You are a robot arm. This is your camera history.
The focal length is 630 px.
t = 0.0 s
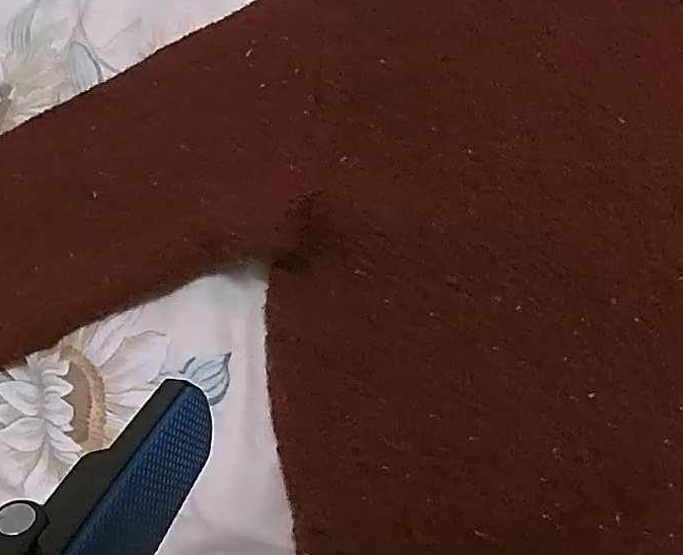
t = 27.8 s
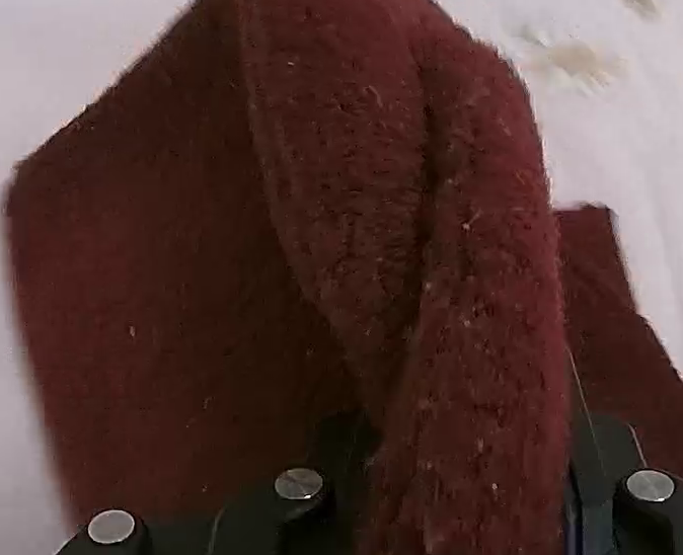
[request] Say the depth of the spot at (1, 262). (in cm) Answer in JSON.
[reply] {"value_cm": 26.5}
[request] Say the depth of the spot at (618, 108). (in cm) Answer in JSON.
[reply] {"value_cm": 38.0}
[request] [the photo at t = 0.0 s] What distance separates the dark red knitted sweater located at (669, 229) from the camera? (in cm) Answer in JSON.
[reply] {"value_cm": 24.0}
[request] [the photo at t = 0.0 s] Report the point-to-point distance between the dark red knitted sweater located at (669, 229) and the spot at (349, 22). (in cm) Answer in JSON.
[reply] {"value_cm": 20.2}
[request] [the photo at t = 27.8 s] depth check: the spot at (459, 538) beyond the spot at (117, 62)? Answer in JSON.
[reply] {"value": false}
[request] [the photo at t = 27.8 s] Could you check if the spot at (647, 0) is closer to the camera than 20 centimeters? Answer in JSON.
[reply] {"value": false}
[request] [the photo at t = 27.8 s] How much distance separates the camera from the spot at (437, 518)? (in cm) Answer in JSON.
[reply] {"value_cm": 6.8}
